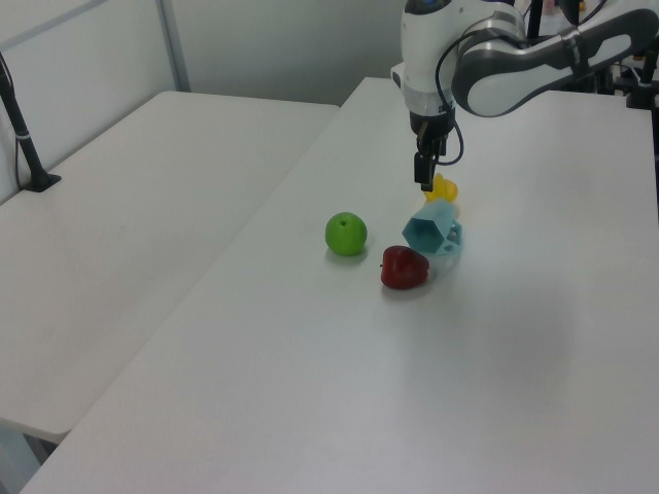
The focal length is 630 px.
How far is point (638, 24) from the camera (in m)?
0.763
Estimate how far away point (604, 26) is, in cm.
77.2
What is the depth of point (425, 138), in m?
1.032
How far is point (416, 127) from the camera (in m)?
1.026
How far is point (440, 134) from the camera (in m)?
1.023
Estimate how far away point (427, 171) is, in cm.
104.3
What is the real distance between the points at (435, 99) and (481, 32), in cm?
12.8
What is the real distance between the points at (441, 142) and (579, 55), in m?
0.301
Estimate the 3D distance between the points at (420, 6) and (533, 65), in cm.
17.8
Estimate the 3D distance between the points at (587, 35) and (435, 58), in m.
0.207
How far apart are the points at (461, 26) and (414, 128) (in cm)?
19.6
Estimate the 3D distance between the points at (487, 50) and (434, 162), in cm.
26.6
